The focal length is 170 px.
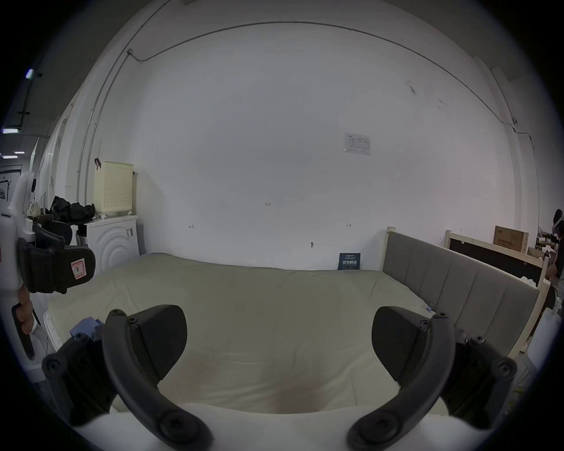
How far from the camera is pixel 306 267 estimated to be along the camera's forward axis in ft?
4.045

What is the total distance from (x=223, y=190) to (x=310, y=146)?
724mm

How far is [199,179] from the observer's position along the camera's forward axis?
3.896 feet

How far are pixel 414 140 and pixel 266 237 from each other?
60.94 inches

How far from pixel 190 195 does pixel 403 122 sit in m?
1.947

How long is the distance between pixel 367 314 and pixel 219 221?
1132 mm

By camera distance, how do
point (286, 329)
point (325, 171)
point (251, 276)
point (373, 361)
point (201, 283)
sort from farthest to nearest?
point (325, 171) > point (251, 276) > point (201, 283) > point (286, 329) > point (373, 361)

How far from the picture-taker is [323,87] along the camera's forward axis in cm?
103.7

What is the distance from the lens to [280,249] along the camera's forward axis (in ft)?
4.019

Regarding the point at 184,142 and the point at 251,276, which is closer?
the point at 251,276

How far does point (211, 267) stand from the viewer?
110.2 centimetres

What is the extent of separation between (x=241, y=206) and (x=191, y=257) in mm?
632

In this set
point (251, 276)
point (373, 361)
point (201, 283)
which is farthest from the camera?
point (251, 276)

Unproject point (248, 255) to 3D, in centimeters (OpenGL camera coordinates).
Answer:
(-25.1, -22.6, -123.9)

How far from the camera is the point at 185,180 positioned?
1.193m

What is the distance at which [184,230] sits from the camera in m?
1.248

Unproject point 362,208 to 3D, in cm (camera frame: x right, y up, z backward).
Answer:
(60.9, 13.0, -116.3)

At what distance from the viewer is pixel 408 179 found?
3.630 ft

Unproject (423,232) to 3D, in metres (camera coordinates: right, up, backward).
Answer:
(1.275, -0.059, -1.154)

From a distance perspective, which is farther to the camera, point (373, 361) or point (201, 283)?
point (201, 283)

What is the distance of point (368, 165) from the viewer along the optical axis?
111.8 centimetres

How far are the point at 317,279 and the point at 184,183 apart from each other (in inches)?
49.17
